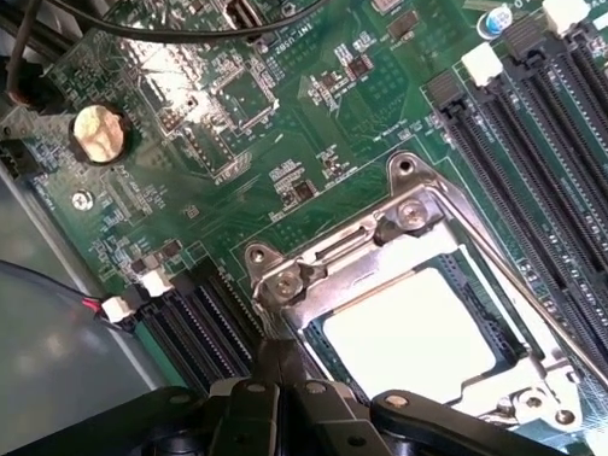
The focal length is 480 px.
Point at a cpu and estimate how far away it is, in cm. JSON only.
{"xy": [410, 332], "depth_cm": 15.0}
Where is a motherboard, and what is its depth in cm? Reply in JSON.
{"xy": [251, 123], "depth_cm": 15.5}
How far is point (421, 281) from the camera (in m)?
0.145
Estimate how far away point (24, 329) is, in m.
0.153
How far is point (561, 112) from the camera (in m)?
0.125
